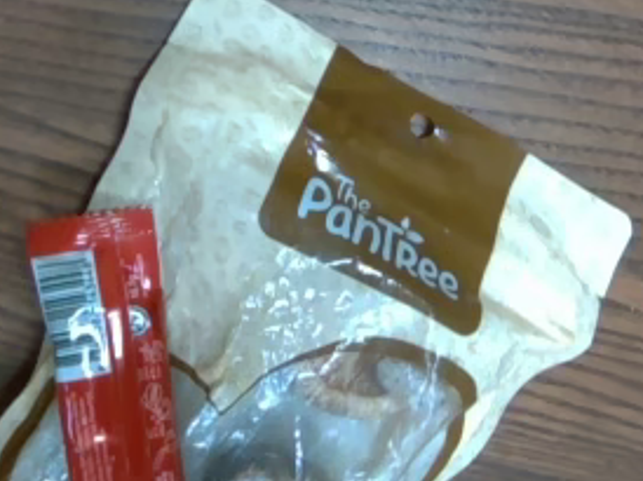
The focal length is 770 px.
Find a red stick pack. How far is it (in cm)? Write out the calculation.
Location: (95, 252)
Edge pixels: (61, 411), (172, 397)
Apparent size = sqrt((172 - 61)^2 + (411 - 397)^2) = 112 px
True size: about 2.8 cm
Depth = focal length * true size / apparent size = 770 * 2.8 / 112 = 19.2 cm
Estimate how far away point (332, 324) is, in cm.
20.5
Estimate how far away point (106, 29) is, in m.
0.220
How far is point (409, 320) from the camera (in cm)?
20.6
